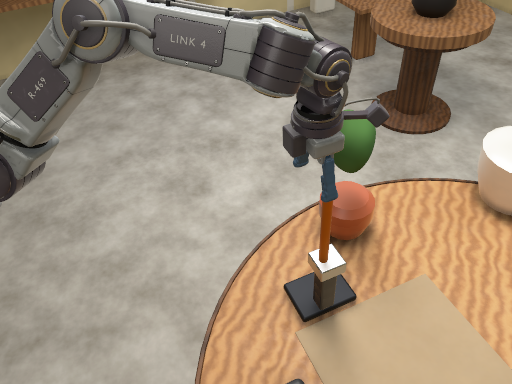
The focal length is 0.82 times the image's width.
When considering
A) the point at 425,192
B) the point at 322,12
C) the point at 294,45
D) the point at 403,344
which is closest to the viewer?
the point at 294,45

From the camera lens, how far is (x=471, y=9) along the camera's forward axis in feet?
8.510

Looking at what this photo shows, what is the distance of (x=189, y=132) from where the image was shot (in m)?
3.086

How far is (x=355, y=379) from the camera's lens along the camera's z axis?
3.164 ft

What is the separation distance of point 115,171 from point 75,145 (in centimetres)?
48.4

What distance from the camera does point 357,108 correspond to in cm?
317.4

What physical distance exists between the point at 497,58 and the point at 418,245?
3.107 metres

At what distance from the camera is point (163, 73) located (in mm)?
3761

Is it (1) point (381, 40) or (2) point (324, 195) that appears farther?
(1) point (381, 40)

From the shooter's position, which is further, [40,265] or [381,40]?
[381,40]

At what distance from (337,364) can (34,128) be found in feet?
2.680

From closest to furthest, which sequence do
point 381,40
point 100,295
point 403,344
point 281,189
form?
point 403,344, point 100,295, point 281,189, point 381,40

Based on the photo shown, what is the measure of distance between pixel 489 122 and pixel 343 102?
289.6cm

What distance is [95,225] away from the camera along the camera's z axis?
2.472 meters

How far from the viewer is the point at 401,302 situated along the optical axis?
109.7 cm

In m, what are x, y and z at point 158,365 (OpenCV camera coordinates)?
(-0.424, 0.755, 1.843)

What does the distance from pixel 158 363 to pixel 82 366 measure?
33.8cm

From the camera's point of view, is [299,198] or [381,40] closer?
[299,198]

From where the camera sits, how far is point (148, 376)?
181.1cm

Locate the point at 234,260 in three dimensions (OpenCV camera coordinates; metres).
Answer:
(-0.113, 0.360, 2.226)

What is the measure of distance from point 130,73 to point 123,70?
0.334ft

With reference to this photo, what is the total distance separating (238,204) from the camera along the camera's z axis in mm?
2523

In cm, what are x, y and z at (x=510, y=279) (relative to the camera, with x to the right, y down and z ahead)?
(67.9, 23.3, 112.9)
